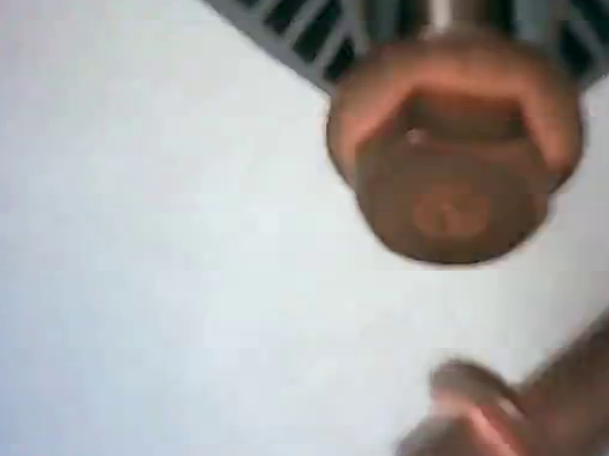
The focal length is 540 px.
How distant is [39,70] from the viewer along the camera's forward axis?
0.147 metres

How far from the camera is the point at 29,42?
14.4cm

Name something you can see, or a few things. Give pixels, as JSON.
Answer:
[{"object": "copper bolt", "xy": [455, 154]}]

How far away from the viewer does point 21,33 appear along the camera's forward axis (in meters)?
0.142

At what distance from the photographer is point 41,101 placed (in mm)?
151
